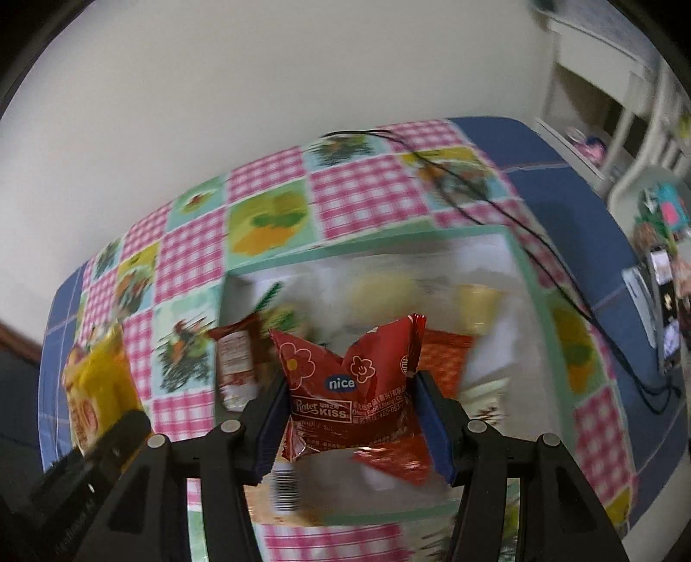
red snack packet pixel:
[354, 372]
